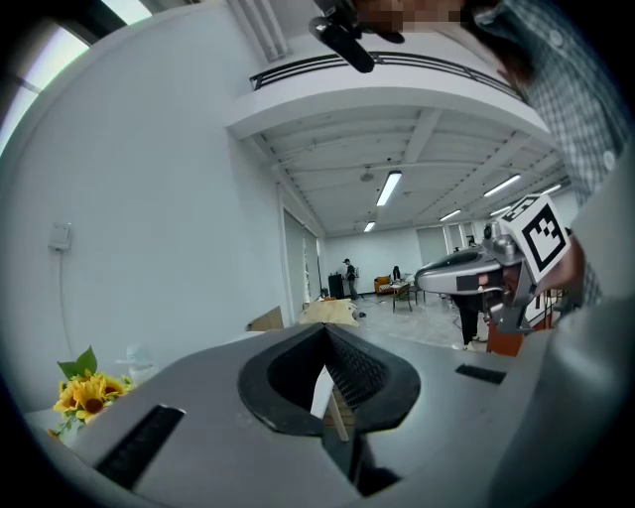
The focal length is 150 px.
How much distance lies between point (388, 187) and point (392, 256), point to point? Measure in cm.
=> 316.3
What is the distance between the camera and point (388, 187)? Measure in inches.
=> 86.9
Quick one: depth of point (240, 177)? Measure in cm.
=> 120.9
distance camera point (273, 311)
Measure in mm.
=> 1494
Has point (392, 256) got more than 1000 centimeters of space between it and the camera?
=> no
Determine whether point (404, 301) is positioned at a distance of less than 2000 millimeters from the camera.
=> no
